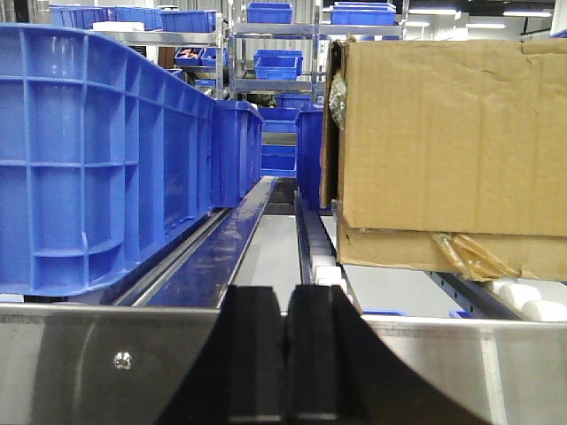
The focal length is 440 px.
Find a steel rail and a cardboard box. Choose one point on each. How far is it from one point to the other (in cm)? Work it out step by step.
Steel rail: at (106, 362), depth ≈ 22.3 cm
Cardboard box: at (452, 132), depth ≈ 35.8 cm
Difference in the image plane ≈ 26.4 cm
Depth difference = 35.8 − 22.3 = 13.5 cm
Distance = √(difference in the image plane² + depth difference²) = √(26.4² + 13.5²) = 29.7 cm
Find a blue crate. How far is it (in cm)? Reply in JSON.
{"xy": [97, 159], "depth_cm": 28.4}
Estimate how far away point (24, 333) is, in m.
0.225
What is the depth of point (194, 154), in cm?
54.6
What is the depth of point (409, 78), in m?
0.360
